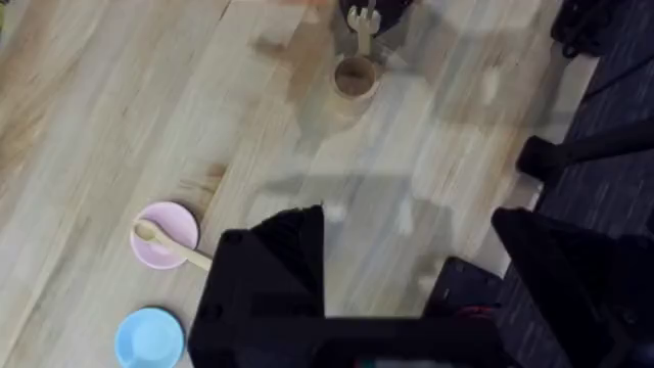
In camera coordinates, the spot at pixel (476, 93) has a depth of 18.1 inches.
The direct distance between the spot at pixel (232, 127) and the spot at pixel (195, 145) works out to 2.0 inches.
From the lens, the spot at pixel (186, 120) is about 18.0 inches away.
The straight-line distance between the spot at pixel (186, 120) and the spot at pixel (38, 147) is 7.3 inches.
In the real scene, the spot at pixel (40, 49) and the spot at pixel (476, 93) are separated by 21.5 inches, point to point.
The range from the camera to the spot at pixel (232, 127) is 18.0 inches.
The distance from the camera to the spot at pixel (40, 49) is 18.3 inches.
